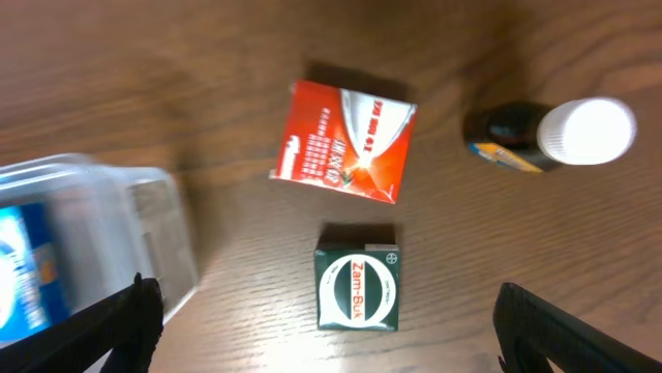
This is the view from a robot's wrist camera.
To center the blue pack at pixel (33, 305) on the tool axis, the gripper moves 23.1 cm left and 12.2 cm down.
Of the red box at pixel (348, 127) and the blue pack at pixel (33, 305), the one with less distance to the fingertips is the red box.
